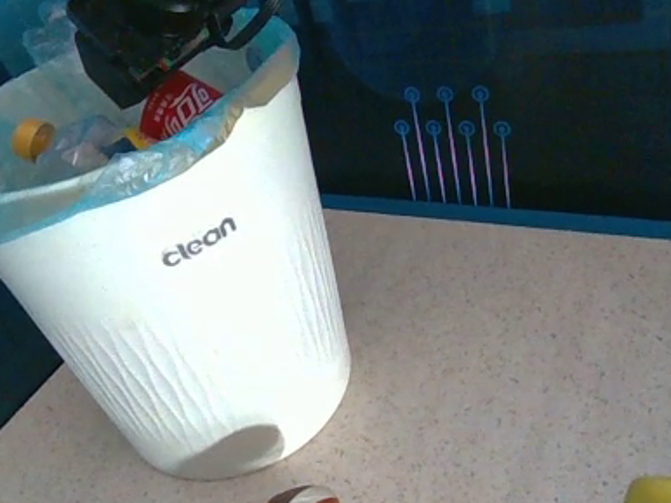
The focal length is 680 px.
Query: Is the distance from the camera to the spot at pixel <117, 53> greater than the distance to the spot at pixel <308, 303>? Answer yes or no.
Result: no
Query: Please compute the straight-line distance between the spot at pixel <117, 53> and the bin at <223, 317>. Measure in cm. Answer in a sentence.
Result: The 3D distance between the spot at pixel <117, 53> and the bin at <223, 317> comes to 17.5 cm.
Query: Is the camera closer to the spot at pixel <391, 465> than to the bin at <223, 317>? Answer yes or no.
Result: no
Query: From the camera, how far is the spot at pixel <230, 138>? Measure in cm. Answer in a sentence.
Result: The estimated depth of the spot at pixel <230, 138> from the camera is 37.3 cm.
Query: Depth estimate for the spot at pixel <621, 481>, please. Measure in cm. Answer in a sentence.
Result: The z-distance from the camera to the spot at pixel <621, 481> is 47.1 cm.
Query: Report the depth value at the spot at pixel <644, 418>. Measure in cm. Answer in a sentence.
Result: Relative to the camera, the spot at pixel <644, 418> sits at a depth of 50.7 cm.
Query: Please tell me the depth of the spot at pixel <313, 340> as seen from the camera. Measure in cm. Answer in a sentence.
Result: The depth of the spot at pixel <313, 340> is 51.3 cm.
